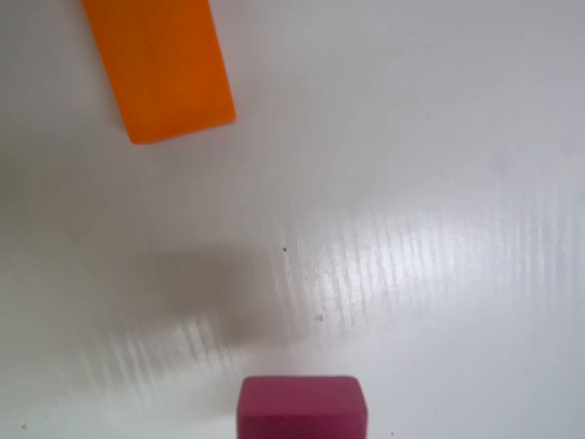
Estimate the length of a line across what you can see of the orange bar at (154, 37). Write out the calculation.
Actual size ≈ 2.9 cm
Opposite edges: (99, 51), (214, 23)
Size in the image = sqrt((214 - 99)^2 + (51 - 23)^2) = 118 px
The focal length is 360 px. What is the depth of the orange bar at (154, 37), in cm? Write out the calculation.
Distance = focal length * actual size / size in the image = 360 * 2.9 / 118 = 8.8 cm
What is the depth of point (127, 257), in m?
0.116
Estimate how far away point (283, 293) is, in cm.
12.7
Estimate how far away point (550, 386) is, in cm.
15.9
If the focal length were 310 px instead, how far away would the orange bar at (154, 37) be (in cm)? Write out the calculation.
Distance = focal length * actual size / size in the image = 310 * 2.9 / 118 = 7.6 cm
